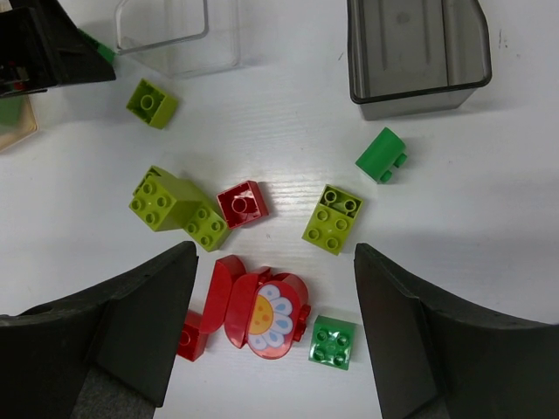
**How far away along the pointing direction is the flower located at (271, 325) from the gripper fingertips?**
2 centimetres from the fingertips.

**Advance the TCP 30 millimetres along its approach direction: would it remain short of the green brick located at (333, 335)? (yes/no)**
no

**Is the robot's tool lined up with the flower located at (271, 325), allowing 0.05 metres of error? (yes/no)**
no

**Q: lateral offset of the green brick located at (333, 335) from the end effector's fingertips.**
Close to 4 centimetres to the right.

